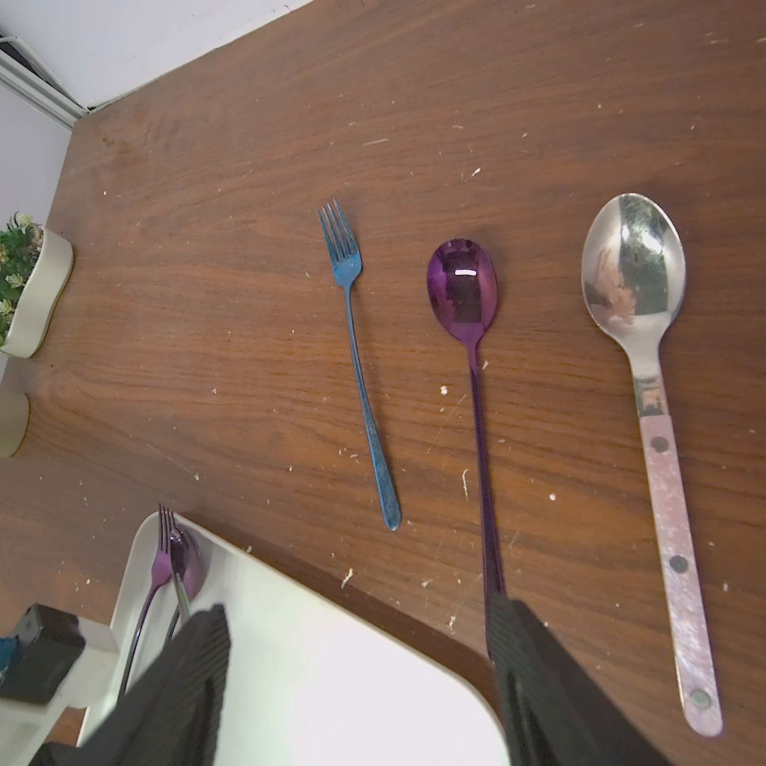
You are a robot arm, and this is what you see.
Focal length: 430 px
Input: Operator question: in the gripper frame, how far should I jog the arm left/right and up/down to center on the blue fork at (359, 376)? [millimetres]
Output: Right 13 mm and down 32 mm
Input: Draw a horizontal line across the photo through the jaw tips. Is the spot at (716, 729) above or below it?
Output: Below
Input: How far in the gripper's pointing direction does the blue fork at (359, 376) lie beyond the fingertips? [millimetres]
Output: About 189 mm
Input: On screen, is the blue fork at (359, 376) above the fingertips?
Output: Yes
